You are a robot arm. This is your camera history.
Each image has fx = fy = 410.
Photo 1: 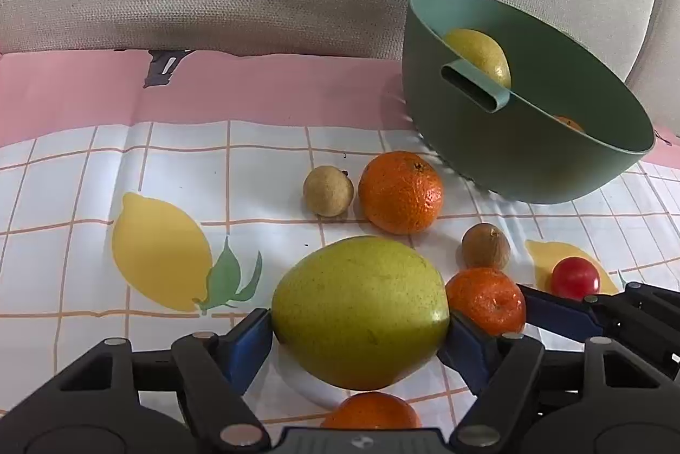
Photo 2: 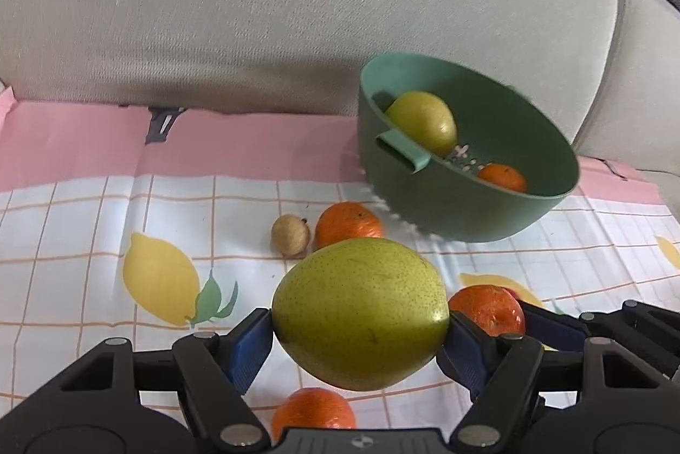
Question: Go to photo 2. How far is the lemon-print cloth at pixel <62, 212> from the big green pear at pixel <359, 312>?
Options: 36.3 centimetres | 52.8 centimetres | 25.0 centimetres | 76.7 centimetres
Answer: 25.0 centimetres

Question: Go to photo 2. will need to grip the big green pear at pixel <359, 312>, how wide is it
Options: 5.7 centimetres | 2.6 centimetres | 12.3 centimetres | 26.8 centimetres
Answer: 5.7 centimetres

